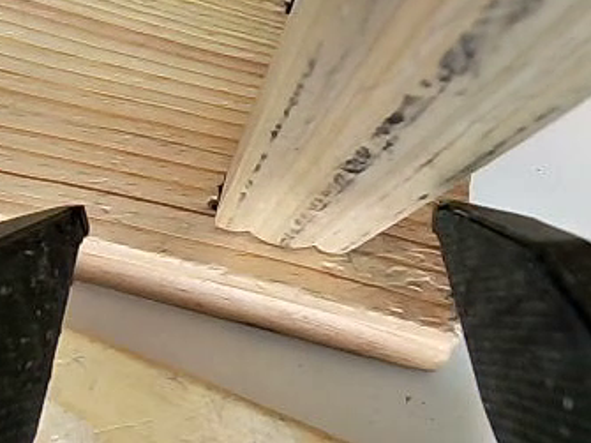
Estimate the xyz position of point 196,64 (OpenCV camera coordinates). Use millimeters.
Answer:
(-32, -51, 166)

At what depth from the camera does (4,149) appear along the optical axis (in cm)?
13.7

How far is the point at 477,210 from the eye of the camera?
0.09 metres

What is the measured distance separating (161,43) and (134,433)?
0.383 ft

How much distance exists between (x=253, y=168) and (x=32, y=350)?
5.3cm

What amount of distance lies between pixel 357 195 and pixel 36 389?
63 millimetres

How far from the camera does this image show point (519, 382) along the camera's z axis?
0.246ft

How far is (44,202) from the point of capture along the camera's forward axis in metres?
0.13

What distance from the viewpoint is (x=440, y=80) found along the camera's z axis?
70 millimetres

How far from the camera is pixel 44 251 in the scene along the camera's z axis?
0.08 metres

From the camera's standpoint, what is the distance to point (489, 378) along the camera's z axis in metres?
0.08

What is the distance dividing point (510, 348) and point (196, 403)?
0.07 m

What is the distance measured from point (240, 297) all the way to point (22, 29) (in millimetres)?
112

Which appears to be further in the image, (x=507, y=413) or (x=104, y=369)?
(x=104, y=369)

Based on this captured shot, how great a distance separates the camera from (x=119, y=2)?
0.18 meters

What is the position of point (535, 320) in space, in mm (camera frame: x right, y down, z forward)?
(30, 12, 71)

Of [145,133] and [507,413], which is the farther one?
[145,133]

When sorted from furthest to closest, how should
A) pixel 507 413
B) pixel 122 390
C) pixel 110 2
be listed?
pixel 110 2 > pixel 122 390 > pixel 507 413

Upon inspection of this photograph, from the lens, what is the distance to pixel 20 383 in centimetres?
7.2

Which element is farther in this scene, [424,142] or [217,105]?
[217,105]

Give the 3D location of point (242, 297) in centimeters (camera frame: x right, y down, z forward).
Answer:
(-1.4, 1.9, 13.8)

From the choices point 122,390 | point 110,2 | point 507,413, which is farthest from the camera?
point 110,2

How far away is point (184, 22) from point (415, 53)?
0.13 meters
